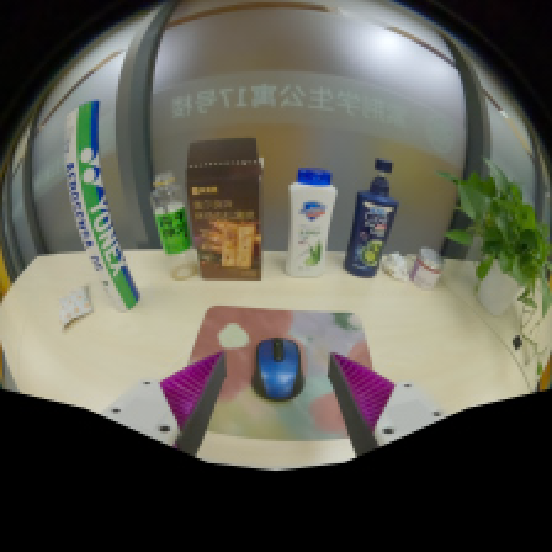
I'd like the distance from the camera to the surface at column 306, row 183. Roughly is fine. Write numbers in words.
Answer: Thirty-two centimetres.
What's the straight distance from the surface at column 284, row 282 over to the surface at column 373, row 326? Roughly is fine. Write numbers in words.
Answer: Eighteen centimetres.
Determine whether the surface at column 314, row 400 is located at a distance greater than 40 centimetres from the camera.
Answer: No.
Could you check which is nearer to the camera, the surface at column 430, row 287 or the surface at column 373, row 326?
Answer: The surface at column 373, row 326.
How much larger is the depth of the surface at column 151, row 124 than that of the surface at column 378, row 161? Roughly is fine. Write numbers in words.
Answer: Nine centimetres.
If you stretched a string from the surface at column 378, row 161 straight to the surface at column 314, row 400, how long would it be? Roughly is fine. Write numbers in words.
Answer: Thirty-seven centimetres.
The surface at column 284, row 282 is less than 80 centimetres from camera, true?
Answer: Yes.
How far is the surface at column 151, row 124 away from the surface at column 306, row 183? Roughly is fine. Write numbers in words.
Answer: Forty-six centimetres.
